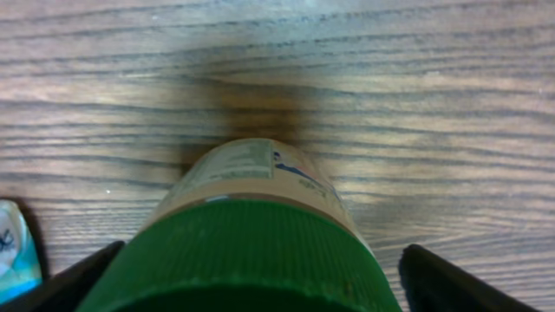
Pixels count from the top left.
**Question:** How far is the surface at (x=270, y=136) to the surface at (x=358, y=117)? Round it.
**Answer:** 0.04 m

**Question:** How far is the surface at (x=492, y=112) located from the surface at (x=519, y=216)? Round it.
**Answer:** 0.05 m

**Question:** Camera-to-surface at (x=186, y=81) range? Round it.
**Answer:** 0.11 m

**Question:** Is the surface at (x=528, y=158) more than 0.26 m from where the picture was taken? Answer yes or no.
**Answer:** No

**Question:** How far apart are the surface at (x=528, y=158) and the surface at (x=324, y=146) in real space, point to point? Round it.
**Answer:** 0.09 m

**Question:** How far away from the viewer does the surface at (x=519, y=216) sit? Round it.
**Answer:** 0.13 m

